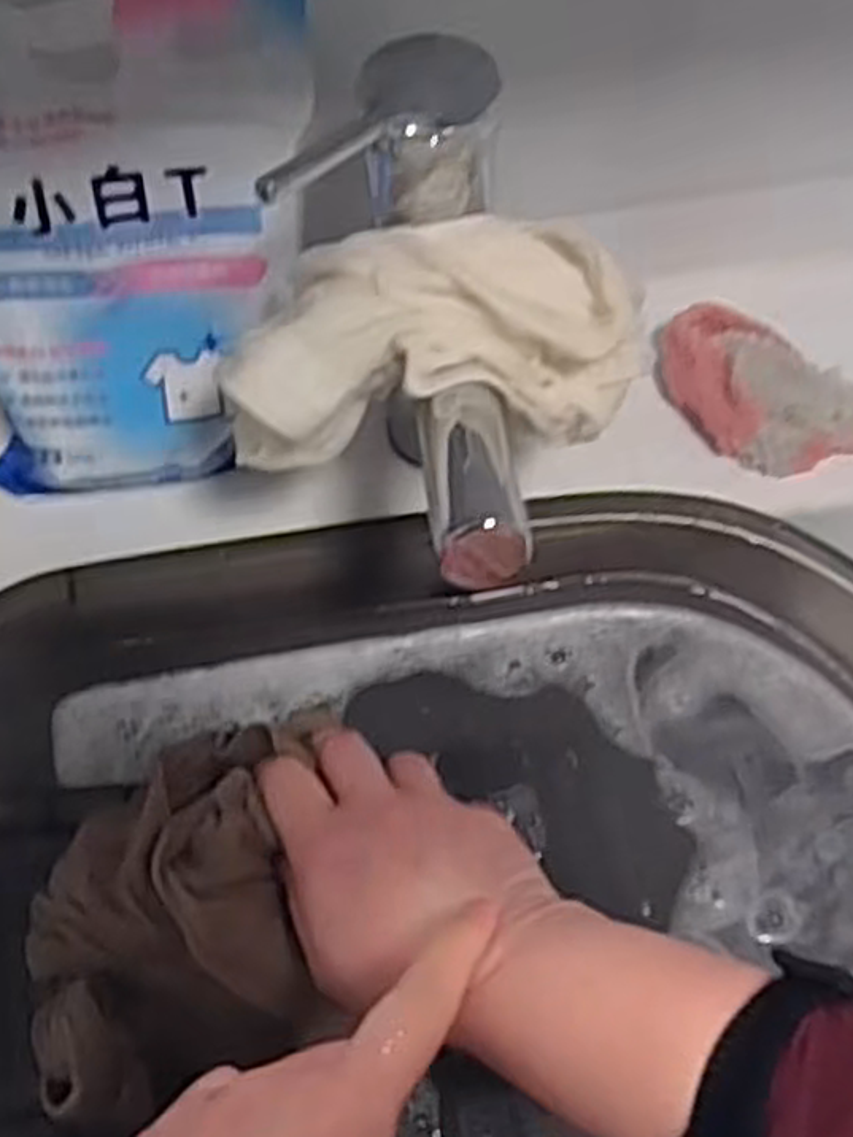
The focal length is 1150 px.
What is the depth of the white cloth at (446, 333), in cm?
40.5
